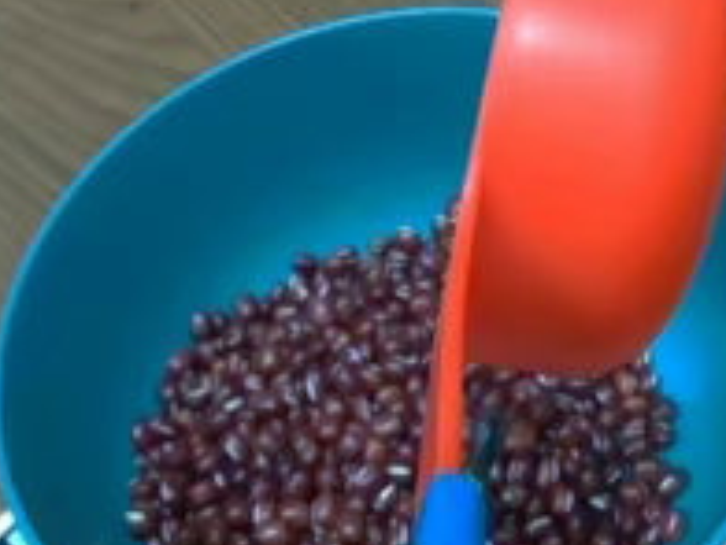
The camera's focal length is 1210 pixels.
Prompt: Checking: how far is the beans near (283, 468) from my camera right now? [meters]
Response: I'd say 0.277 m.

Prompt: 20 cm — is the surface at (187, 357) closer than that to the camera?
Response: No.

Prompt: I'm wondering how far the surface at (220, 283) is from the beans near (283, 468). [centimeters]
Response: Close to 6.3 cm.

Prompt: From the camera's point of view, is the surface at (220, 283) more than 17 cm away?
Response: Yes.

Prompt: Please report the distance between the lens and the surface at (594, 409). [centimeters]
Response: I'd say 28.6 cm.

